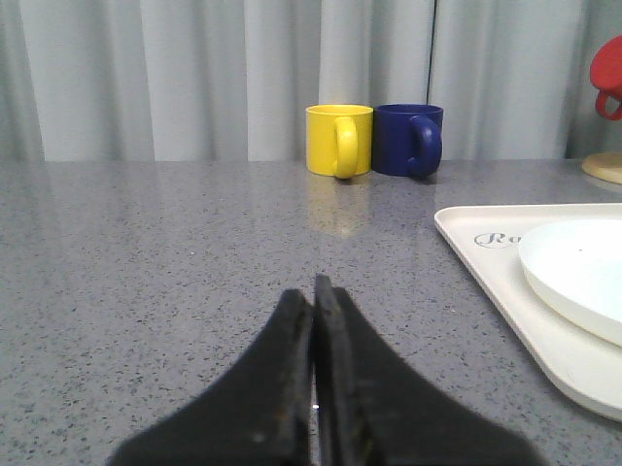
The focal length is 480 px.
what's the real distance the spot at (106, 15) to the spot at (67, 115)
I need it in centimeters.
about 14.8 centimetres
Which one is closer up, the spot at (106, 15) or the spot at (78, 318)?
the spot at (78, 318)
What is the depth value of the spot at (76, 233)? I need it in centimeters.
about 43.4 centimetres
